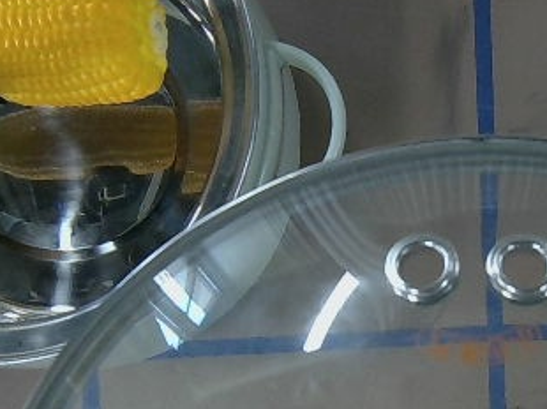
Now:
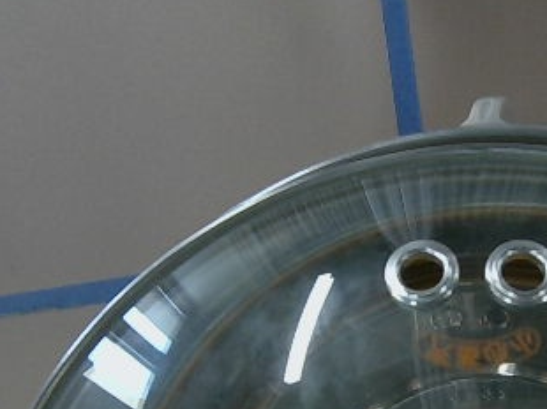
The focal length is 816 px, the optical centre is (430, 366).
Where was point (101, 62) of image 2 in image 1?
out of view
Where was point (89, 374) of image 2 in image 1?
out of view
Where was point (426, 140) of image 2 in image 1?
out of view
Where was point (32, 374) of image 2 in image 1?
out of view
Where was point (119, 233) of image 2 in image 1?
out of view
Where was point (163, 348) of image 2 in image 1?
out of view
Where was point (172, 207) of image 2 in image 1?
out of view
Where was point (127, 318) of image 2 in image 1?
out of view
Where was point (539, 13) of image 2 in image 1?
out of view
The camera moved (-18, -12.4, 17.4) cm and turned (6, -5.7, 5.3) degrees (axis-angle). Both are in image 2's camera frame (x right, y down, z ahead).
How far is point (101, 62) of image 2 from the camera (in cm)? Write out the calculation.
In image 1: out of view, so can't triangulate
Estimated depth ≈ 34.5 cm
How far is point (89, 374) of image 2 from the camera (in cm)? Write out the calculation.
In image 1: out of view, so can't triangulate
Estimated depth ≈ 19.9 cm
